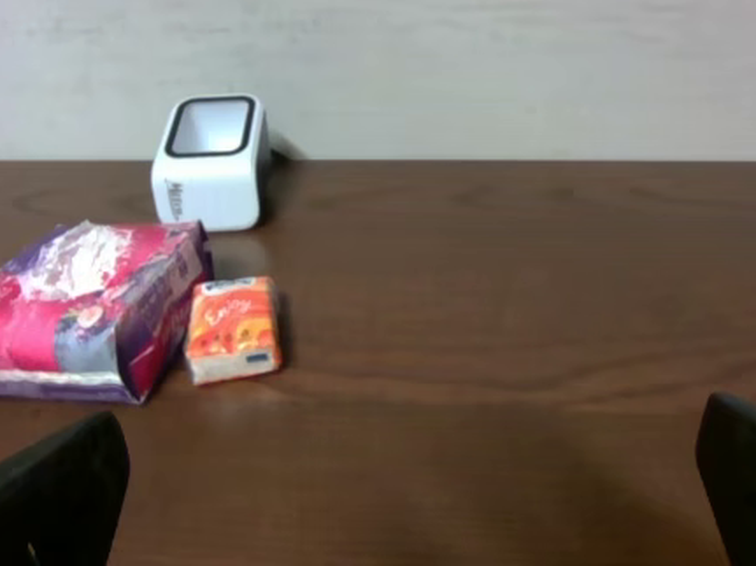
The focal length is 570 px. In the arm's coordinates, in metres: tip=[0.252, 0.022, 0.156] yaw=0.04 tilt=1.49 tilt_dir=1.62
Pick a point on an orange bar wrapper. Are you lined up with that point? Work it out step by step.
Orange bar wrapper: at (232, 347)
Going straight down, the gripper lands: below the picture
Gap right in the picture ≈ -0.103 m
Gap up in the picture ≈ 0.188 m
Picture right, in the arm's axes = (cos(yaw), sin(yaw)) = (cos(0.04), sin(0.04)) = (0.999, 0.040)
Picture up, in the arm's axes = (-sin(yaw), cos(yaw)) = (-0.040, 0.999)
Move = gap right × picture right + gap up × picture up = -0.103 × (0.999, 0.040) + 0.188 × (-0.040, 0.999) = (-0.110, 0.184) m
New position = tip + move = (0.252, 0.022) + (-0.110, 0.184) = (0.142, 0.206) m
Distance to move = √((-0.110)² + 0.184²) = 0.214 m
Lined up (within 0.02 m)? 0.214 ≥ 0.02, so no
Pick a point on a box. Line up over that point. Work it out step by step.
Box: at (64, 332)
Going straight down, the gripper lands: below the picture
Gap right in the picture ≈ -0.183 m
Gap up in the picture ≈ 0.171 m
Picture right, in the arm's axes = (cos(yaw), sin(yaw)) = (cos(0.04), sin(0.04)) = (0.999, 0.040)
Picture up, in the arm's axes = (-sin(yaw), cos(yaw)) = (-0.040, 0.999)
Move = gap right × picture right + gap up × picture up = -0.183 × (0.999, 0.040) + 0.171 × (-0.040, 0.999) = (-0.190, 0.164) m
New position = tip + move = (0.252, 0.022) + (-0.190, 0.164) = (0.062, 0.186) m
Distance to move = √((-0.190)² + 0.164²) = 0.251 m
Lined up before moving (within 0.02 m)? 0.251 ≥ 0.02, so no
